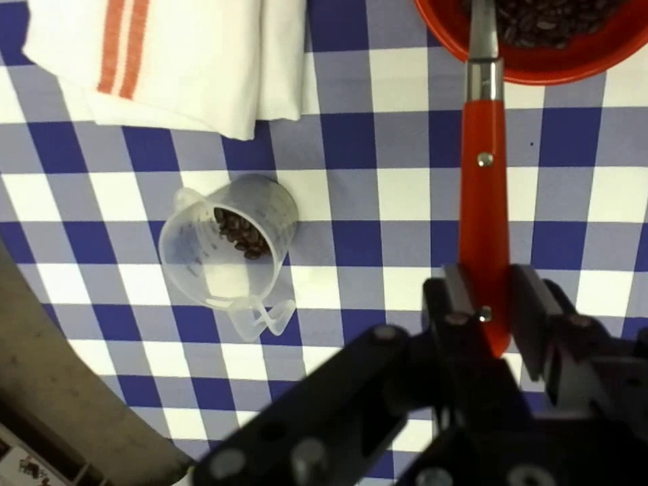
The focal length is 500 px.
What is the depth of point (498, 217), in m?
0.162
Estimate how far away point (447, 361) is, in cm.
10.7
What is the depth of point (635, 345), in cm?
12.3
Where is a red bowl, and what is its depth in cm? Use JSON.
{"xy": [537, 66], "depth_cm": 29.6}
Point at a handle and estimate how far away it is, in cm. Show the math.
Position in the image: (483, 238)
Endpoints: (460, 228), (508, 228)
Span in pixels = 508 − 460 = 48 px
True span ≈ 1.6 cm
Depth = focal length × true span / span in pixels = 500 × 1.6 / 48 = 16.7 cm
